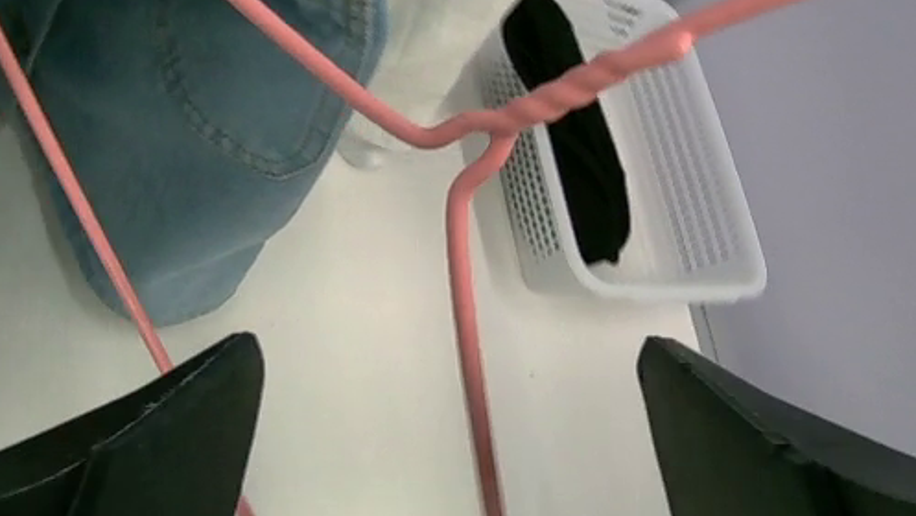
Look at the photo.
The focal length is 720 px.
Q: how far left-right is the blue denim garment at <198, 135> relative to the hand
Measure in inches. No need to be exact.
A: Left 5 inches.
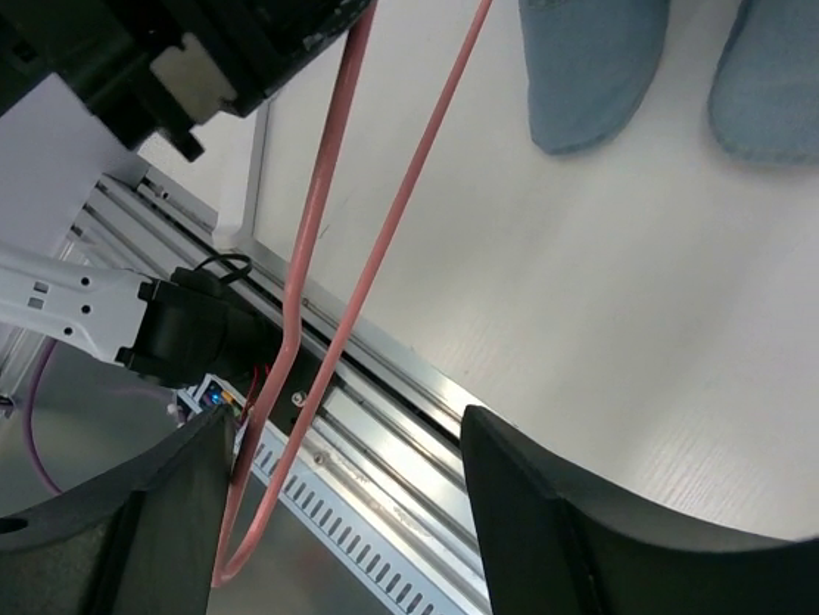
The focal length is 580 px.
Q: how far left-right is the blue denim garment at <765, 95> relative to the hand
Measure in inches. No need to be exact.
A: Right 9 inches.
